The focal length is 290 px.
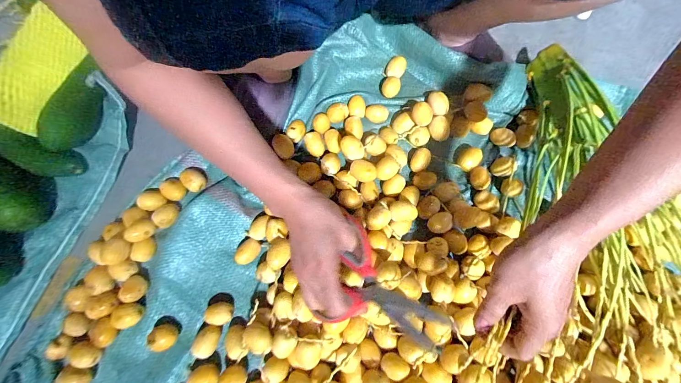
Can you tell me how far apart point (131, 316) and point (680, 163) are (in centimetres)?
57.2

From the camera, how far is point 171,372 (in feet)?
1.25

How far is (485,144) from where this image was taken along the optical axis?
0.49 m

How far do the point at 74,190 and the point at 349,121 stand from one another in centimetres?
45.0

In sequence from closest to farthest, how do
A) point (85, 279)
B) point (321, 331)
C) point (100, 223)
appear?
point (321, 331) → point (85, 279) → point (100, 223)

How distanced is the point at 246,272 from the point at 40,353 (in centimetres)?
27.9

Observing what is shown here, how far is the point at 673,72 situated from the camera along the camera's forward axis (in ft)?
0.62

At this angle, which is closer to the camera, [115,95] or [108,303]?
[108,303]

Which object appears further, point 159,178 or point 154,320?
point 159,178

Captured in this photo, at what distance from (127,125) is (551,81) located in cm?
71.1

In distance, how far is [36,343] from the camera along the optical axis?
0.39m

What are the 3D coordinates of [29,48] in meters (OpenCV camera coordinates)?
(-0.536, -0.246, 0.495)

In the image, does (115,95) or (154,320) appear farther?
(115,95)

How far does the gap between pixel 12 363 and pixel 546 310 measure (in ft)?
2.07

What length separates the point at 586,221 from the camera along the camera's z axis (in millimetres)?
211

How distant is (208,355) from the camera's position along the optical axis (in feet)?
1.24

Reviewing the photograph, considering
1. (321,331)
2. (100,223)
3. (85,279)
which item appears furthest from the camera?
(100,223)

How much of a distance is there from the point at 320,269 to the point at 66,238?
0.42 meters

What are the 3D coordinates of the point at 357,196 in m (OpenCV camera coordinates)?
(0.027, 0.008, 0.447)

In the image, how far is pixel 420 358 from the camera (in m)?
0.35

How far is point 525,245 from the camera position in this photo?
0.24 meters

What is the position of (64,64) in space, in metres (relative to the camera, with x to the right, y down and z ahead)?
(-0.553, -0.254, 0.575)

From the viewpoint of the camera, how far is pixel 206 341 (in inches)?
15.01
